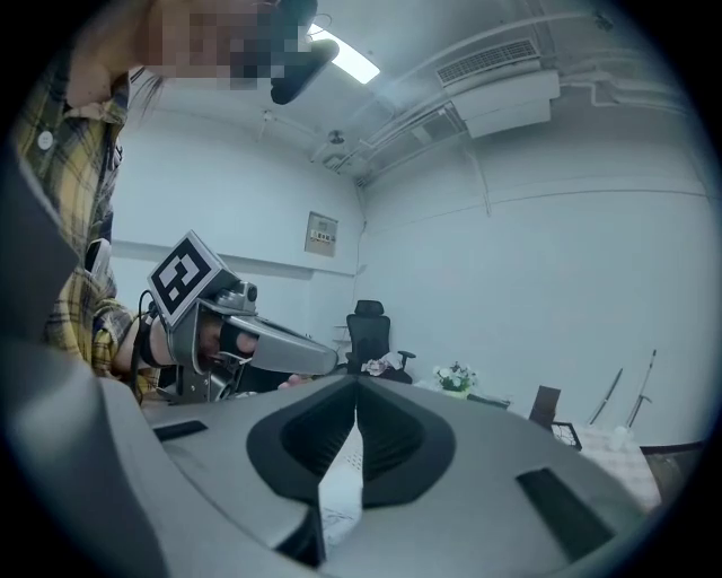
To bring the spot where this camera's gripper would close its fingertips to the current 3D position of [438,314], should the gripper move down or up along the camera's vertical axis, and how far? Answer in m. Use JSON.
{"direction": "down", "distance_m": 0.209}

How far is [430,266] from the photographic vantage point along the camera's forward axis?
5.512 ft

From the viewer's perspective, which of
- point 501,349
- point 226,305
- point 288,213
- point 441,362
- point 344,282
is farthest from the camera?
point 344,282

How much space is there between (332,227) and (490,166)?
1966 millimetres

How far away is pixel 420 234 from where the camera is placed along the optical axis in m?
1.795

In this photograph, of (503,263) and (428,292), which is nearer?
(503,263)

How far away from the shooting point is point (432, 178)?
1691 millimetres

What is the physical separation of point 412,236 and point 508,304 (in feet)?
3.939

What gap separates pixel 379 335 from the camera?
1765 mm

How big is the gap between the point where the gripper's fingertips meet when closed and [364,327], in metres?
1.709

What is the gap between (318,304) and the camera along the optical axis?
2.157m

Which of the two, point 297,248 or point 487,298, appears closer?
point 487,298

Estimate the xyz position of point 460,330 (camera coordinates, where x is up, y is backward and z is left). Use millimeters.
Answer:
(-387, -1397, -908)

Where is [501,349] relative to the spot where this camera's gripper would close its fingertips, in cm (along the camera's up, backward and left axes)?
(-45.5, -101.4, -116.2)

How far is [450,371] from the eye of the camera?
0.555m

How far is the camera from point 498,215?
1206 mm

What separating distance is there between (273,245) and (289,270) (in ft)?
1.147

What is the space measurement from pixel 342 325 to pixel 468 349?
1.614m

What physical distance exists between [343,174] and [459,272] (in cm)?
211.1

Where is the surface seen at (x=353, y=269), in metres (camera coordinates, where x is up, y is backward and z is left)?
(0.269, -2.443, 0.110)

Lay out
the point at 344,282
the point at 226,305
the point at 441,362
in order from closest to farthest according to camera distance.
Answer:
the point at 226,305 < the point at 441,362 < the point at 344,282

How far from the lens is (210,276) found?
11.1cm

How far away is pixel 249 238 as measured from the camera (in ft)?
5.066

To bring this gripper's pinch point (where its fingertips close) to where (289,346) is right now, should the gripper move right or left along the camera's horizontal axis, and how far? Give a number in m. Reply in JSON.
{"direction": "left", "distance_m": 0.051}

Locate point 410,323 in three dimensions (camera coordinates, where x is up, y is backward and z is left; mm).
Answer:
(-389, -1789, -532)

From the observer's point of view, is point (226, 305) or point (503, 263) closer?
point (226, 305)

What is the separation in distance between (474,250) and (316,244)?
175.2cm
